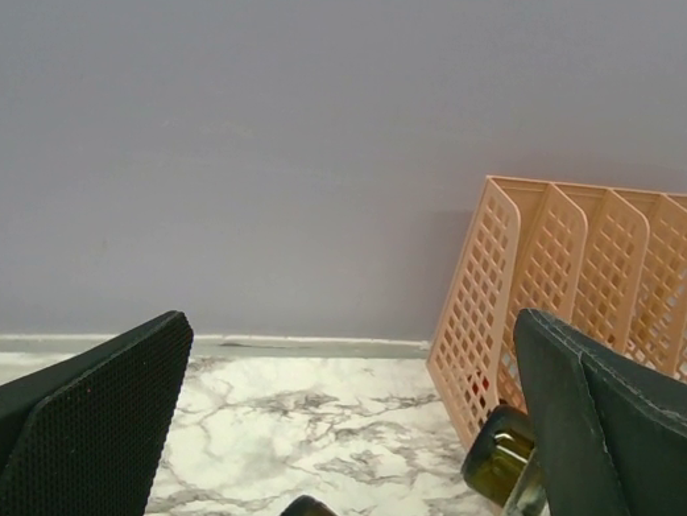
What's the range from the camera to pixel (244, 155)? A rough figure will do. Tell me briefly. Measured from the camera, pixel (244, 155) is 60 centimeters away.
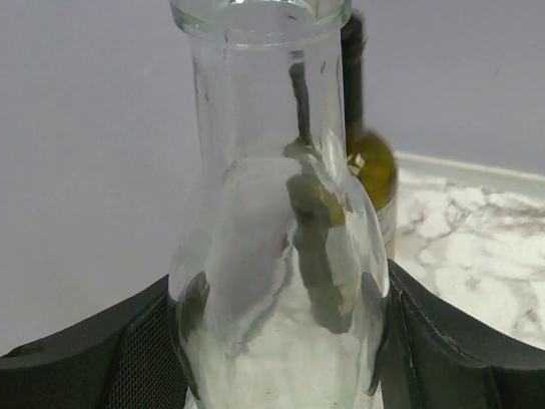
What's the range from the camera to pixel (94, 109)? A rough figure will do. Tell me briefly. Measured from the camera, pixel (94, 109) is 27 centimeters away.
